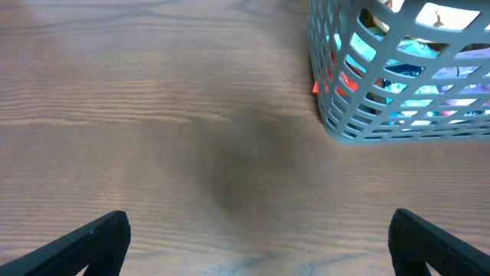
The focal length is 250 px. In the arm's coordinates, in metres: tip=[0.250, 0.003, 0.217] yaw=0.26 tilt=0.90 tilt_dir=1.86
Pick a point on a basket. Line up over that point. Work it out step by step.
Basket: pixel (402, 77)
Going straight down, the gripper lands at: (251, 247)
Gap right in the picture ~ 0.113 m
Gap up in the picture ~ 0.109 m
Picture right, in the arm's axes = (cos(yaw), sin(yaw)) = (cos(0.26), sin(0.26)) = (0.966, 0.257)
Picture up, in the arm's axes = (-sin(yaw), cos(yaw)) = (-0.257, 0.966)
Move = gap right * picture right + gap up * picture up = 0.113 * (0.966, 0.257) + 0.109 * (-0.257, 0.966) = (0.081, 0.134) m
Target = tip + move = (0.250, 0.003) + (0.081, 0.134) = (0.331, 0.137) m
Length of the move = sqrt(0.081**2 + 0.134**2) = 0.157 m
Lined up already (within 0.02 m)? 0.157 >= 0.02, so no
